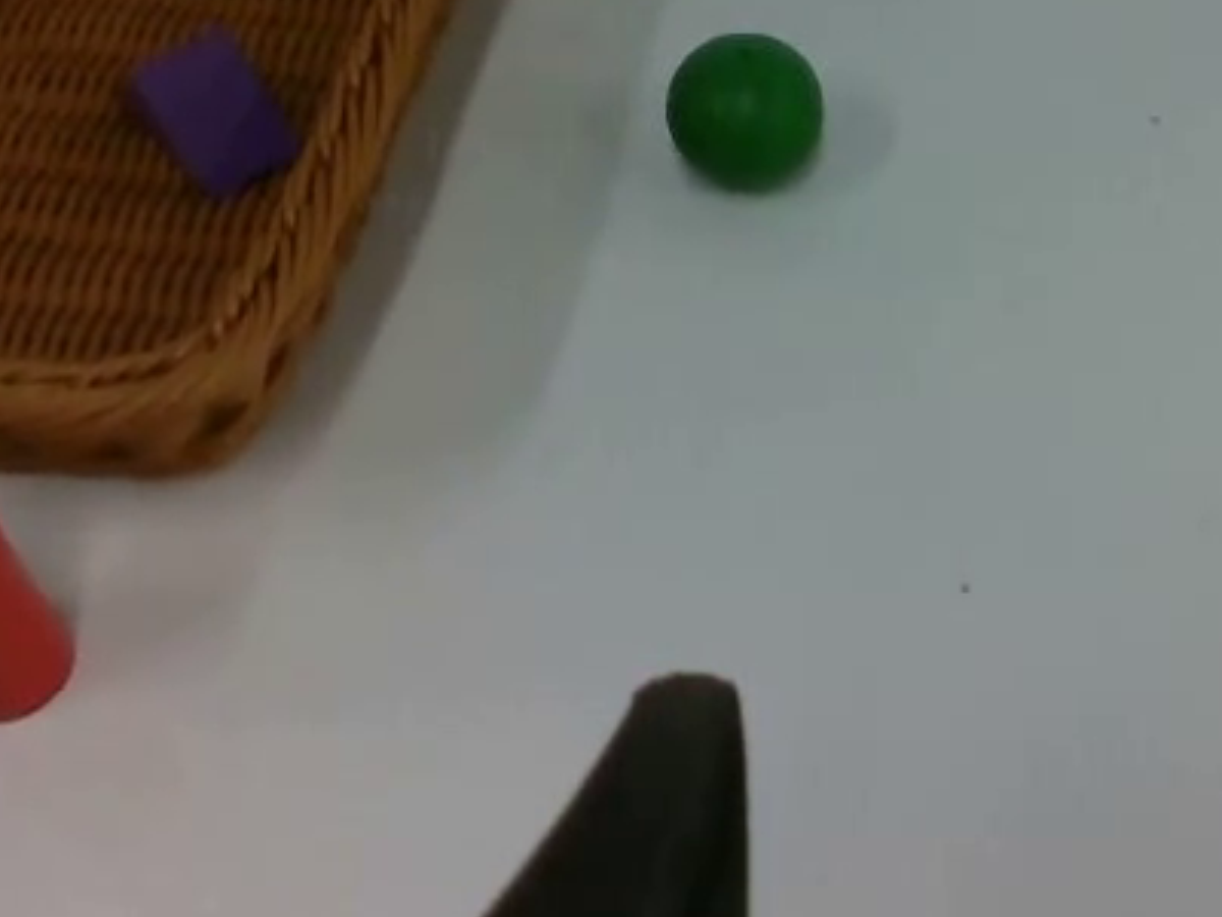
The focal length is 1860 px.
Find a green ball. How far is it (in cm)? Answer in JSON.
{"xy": [743, 105], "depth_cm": 51.1}
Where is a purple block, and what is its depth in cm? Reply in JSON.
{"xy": [200, 90], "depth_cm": 51.5}
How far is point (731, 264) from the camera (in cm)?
51.8
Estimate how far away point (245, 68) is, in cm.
52.2
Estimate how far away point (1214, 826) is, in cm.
40.4
